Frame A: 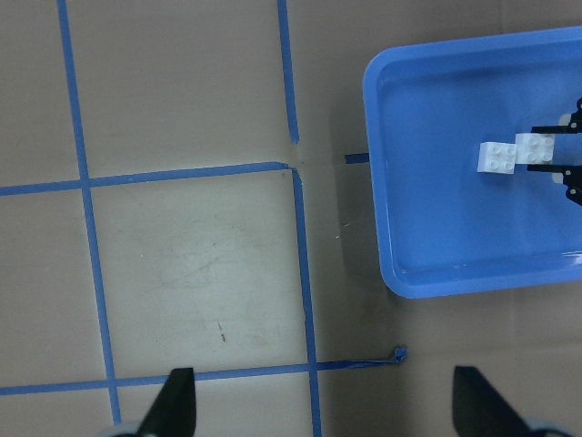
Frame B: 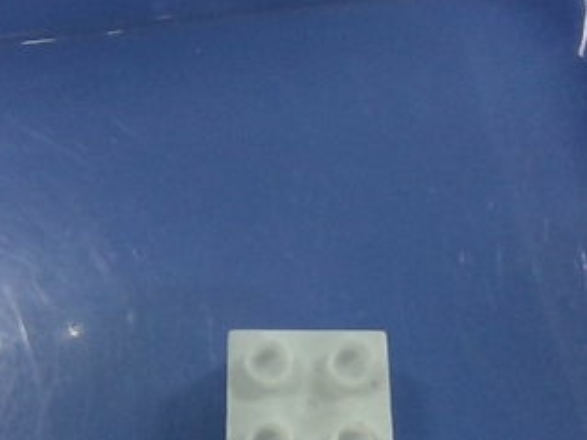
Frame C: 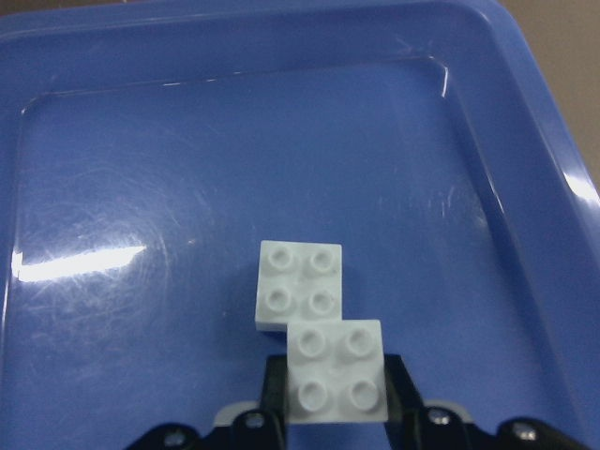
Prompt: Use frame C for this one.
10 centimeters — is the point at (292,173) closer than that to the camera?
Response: No.

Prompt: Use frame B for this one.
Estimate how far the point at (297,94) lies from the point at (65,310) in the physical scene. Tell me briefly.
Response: Around 8.0 centimeters.

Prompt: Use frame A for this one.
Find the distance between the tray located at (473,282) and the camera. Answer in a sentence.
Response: The camera is 45.2 centimeters from the tray located at (473,282).

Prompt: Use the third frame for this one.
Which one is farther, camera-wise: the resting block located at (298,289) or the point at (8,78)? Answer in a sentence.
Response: The point at (8,78) is further away.

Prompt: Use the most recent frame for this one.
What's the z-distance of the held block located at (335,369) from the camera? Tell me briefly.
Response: About 14.4 centimeters.

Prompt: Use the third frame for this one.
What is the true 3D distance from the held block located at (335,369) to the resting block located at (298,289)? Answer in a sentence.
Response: That's roughly 3.4 centimeters.

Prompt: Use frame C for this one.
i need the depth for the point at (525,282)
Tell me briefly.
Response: Roughly 18.9 centimeters.

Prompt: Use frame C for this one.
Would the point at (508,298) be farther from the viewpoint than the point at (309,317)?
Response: Yes.

